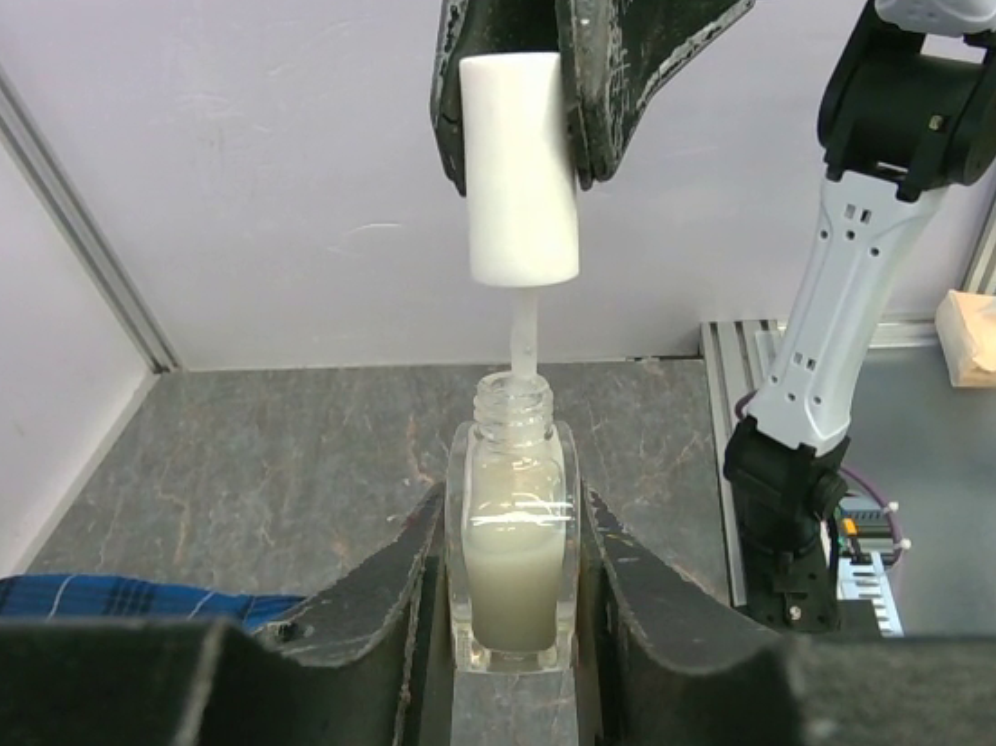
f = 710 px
Which is safer from a crop that removes the bottom part of the photo, the bottle at 512,479 or the white cap at 521,176?
a) the bottle
b) the white cap
Answer: b)
Pushing it away from the image centre, which direction does the plaid cloth at 47,596 go: right or left?
a) left
b) right
Answer: a)
Suppose a haze effect is added that grows stronger toward the bottom of the picture; which of the white cap at 521,176 or the bottle at 512,479 looks hazier?
a) the bottle
b) the white cap
Answer: a)
